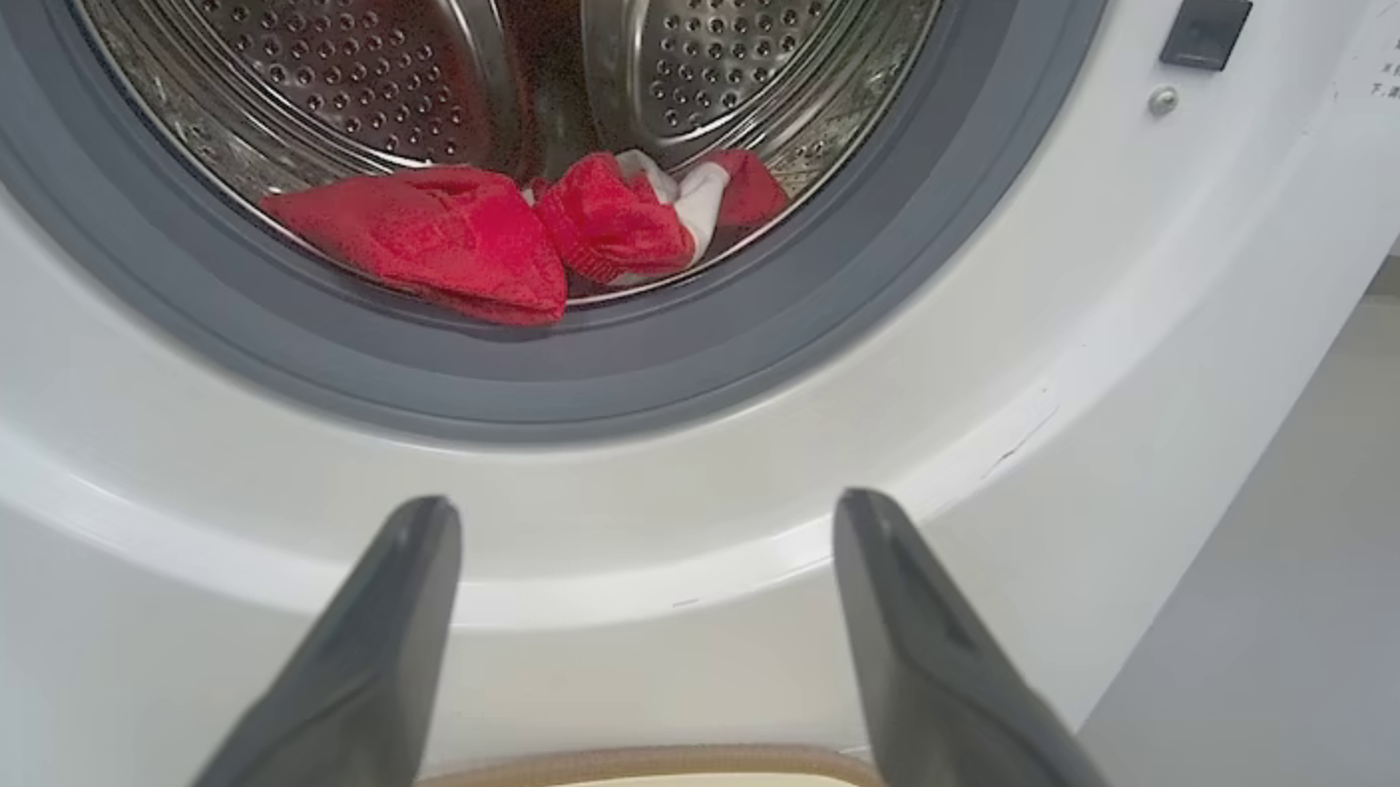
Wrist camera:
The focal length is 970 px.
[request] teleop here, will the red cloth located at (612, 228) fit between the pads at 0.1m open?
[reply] yep
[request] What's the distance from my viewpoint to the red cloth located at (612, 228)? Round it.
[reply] Maybe 37cm.
